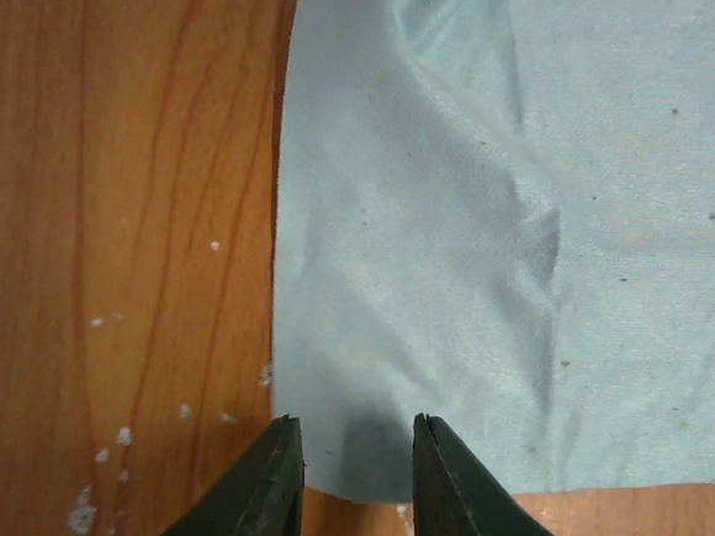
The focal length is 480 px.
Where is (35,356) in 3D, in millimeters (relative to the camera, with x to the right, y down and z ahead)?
(-66, 18, 96)

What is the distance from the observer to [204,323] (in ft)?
0.333

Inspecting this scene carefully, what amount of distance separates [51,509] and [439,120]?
11.7 centimetres

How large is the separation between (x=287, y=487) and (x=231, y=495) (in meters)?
0.024

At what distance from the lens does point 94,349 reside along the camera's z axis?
0.322 feet

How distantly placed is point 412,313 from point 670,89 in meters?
0.088

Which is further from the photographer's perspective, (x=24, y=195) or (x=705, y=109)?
(x=705, y=109)

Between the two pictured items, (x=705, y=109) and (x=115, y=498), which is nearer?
(x=115, y=498)

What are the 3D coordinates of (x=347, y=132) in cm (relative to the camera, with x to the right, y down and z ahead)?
(-0.2, -3.1, 11.0)

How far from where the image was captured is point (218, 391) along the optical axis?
10.1 centimetres

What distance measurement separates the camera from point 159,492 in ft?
0.318

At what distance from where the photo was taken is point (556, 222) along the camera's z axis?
0.114m

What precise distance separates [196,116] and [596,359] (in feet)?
0.348

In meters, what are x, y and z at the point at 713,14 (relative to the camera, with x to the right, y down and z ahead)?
(0.092, -0.066, 0.126)

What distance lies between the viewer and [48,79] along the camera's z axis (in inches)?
4.03

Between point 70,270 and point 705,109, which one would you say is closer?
point 70,270

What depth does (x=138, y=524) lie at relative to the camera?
0.315ft

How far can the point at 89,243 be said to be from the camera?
100 millimetres

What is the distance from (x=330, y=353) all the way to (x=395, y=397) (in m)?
0.017

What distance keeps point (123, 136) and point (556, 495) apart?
0.125 metres

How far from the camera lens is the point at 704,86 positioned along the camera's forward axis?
0.123 metres
